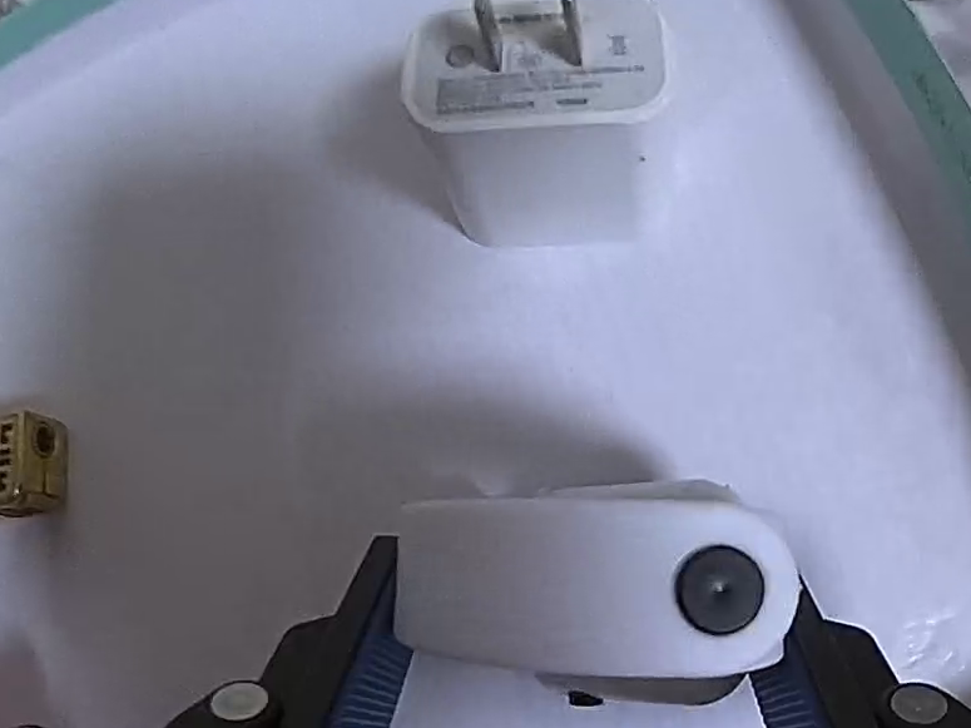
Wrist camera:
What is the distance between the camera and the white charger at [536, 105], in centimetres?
About 10.8 cm.
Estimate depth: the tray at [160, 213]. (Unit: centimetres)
I'd estimate 15.9 cm.
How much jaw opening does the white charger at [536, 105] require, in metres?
0.038 m or so.
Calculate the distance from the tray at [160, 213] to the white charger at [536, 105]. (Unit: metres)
I'd say 0.103 m.
